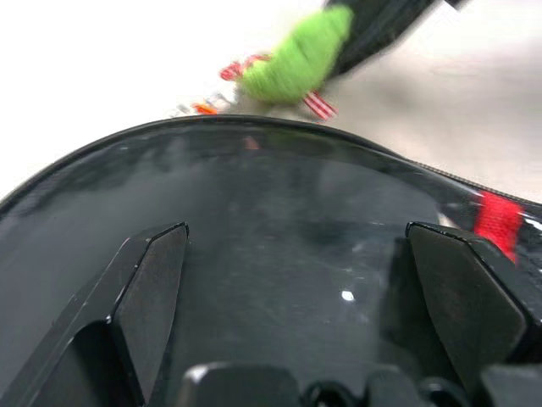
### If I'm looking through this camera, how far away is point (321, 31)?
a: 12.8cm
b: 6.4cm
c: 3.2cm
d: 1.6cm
a

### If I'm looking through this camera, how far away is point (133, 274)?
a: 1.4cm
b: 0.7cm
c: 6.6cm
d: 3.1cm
c

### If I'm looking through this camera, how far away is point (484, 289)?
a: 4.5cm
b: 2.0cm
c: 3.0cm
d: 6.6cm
d

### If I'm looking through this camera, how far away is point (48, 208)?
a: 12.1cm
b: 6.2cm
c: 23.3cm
a

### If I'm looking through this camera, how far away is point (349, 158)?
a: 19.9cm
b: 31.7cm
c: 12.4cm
c

